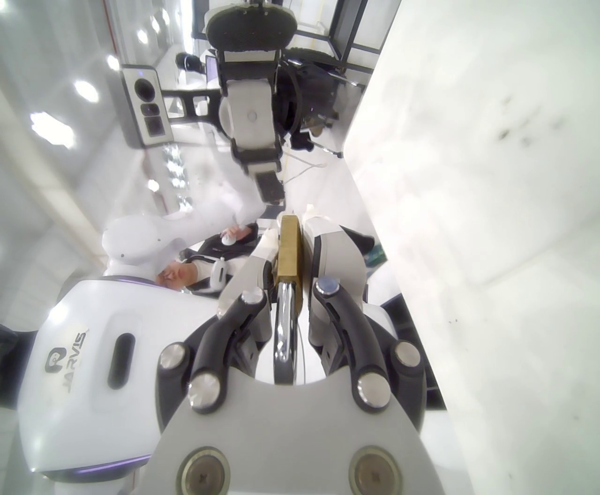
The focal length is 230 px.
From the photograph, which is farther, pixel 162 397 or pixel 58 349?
pixel 58 349

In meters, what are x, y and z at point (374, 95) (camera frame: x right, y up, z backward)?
(0.154, 0.284, -0.432)

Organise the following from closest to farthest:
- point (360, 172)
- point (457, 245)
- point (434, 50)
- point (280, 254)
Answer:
point (280, 254)
point (457, 245)
point (434, 50)
point (360, 172)

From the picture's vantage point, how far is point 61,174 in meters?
3.318

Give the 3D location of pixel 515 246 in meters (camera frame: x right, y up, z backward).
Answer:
(0.203, -0.006, -0.198)

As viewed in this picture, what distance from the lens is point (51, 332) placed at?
28.2 cm

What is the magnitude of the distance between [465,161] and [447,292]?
0.156 meters

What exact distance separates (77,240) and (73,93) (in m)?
2.312

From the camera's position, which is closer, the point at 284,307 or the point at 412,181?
the point at 284,307

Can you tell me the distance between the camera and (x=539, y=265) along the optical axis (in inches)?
7.03

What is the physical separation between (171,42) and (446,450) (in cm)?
691.9

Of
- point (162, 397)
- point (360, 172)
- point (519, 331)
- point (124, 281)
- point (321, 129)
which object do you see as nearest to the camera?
point (162, 397)

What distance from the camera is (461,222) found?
0.254 metres

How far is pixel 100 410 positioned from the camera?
0.251m

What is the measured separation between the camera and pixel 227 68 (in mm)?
172

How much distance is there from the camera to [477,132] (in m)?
0.233

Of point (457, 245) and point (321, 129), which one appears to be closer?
point (457, 245)

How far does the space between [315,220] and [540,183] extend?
8.60 inches

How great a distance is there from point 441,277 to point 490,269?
6.3 centimetres

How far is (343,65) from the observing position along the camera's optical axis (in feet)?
3.531

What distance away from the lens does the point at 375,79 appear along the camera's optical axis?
1.411 ft

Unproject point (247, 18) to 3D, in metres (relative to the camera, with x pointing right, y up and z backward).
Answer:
(-0.030, 0.135, -0.129)

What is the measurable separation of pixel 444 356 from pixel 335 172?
1.987 m
